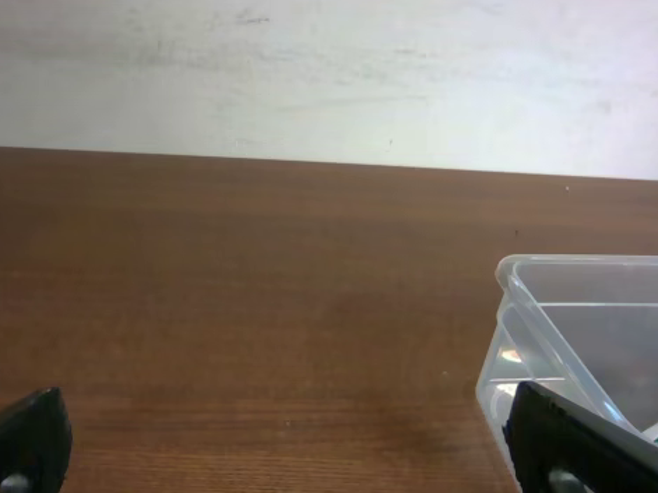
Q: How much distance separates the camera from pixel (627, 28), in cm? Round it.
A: 57
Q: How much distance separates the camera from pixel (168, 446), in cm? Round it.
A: 25
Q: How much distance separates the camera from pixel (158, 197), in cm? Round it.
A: 49
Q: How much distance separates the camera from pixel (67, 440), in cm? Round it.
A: 9
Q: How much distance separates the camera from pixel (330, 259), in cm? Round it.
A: 43
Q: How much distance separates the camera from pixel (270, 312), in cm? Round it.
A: 36
